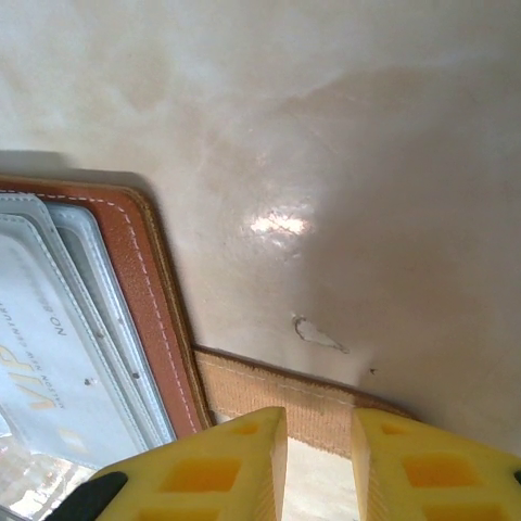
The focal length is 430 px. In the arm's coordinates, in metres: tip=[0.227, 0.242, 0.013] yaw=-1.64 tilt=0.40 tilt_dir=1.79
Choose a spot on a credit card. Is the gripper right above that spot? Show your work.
Credit card: at (37, 369)
Going straight down, the gripper lands at: (329, 410)
Offset right in the picture ≈ -0.081 m
Offset up in the picture ≈ -0.007 m, ignoring height (the point only appears above the landing spot because of the viewpoint)
Picture right, in the arm's axes = (cos(yaw), sin(yaw)) = (cos(-1.64), sin(-1.64)) = (-0.069, -0.998)
Picture up, in the arm's axes = (-sin(yaw), cos(yaw)) = (0.998, -0.069)
Move = offset right · picture right + offset up · picture up = -0.081 · (-0.069, -0.998) + (-0.007) · (0.998, -0.069) = (-0.001, 0.081) m
New position = tip + move = (0.227, 0.242) + (-0.001, 0.081) = (0.226, 0.323) m
Distance to move = √((-0.001)² + 0.081²) = 0.081 m
Lined up (within 0.02 m)? 0.081 ≥ 0.02, so no
